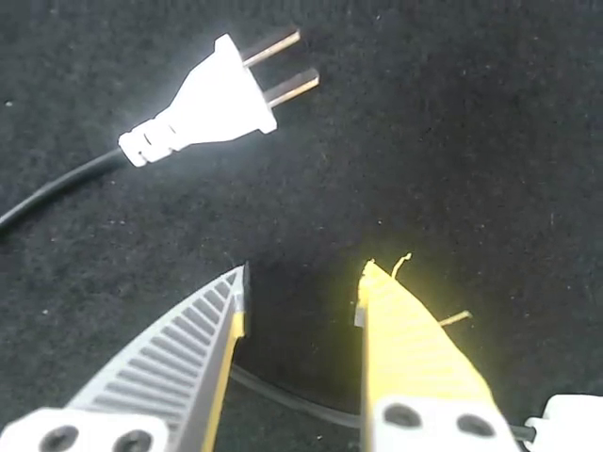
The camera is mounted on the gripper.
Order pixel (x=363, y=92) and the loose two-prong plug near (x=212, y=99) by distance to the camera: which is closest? loose two-prong plug near (x=212, y=99)
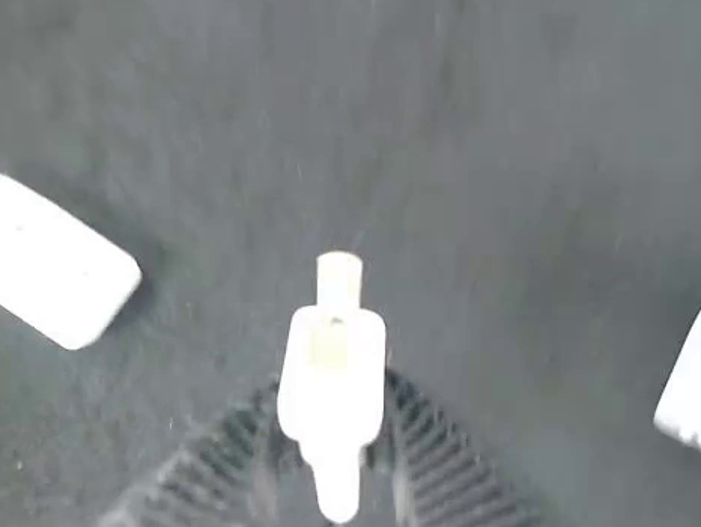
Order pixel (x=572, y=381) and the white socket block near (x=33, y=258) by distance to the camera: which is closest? white socket block near (x=33, y=258)
